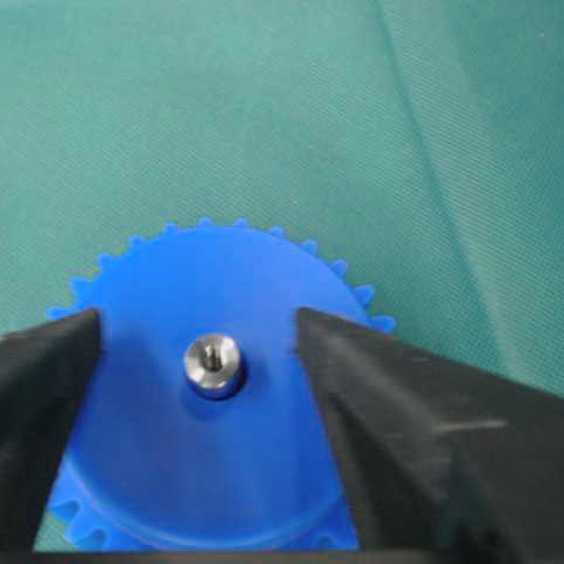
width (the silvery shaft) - 0.011 meters
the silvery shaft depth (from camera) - 0.150 meters
